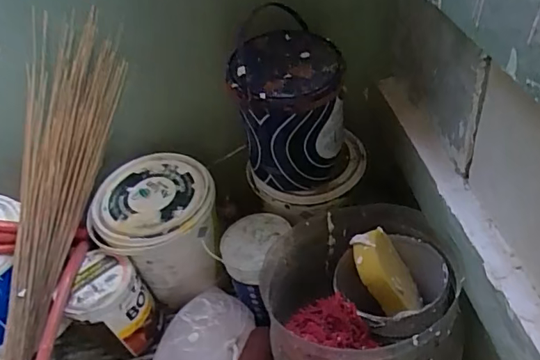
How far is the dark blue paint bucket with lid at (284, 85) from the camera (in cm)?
69.5
